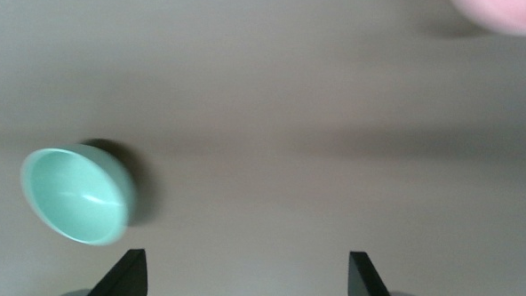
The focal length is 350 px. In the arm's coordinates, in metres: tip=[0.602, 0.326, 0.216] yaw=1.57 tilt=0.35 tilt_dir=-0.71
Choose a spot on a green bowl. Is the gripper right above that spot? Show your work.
Green bowl: at (79, 188)
Going straight down, the gripper lands at: (309, 114)
Gap right in the image ≈ -0.297 m
Gap up in the image ≈ -0.115 m
Image right, in the arm's axes = (cos(yaw), sin(yaw)) = (cos(1.57), sin(1.57)) = (0.001, 1.000)
Image up, in the arm's axes = (-sin(yaw), cos(yaw)) = (-1.000, 0.001)
Move = gap right × image right + gap up × image up = -0.297 × (0.001, 1.000) + (-0.115) × (-1.000, 0.001) = (0.115, -0.297) m
Goal = tip + move = (0.602, 0.326) + (0.115, -0.297) = (0.717, 0.029) m
Length of the move = √(0.115² + (-0.297)²) = 0.318 m
Lined up (within 0.02 m)? 0.318 ≥ 0.02, so no
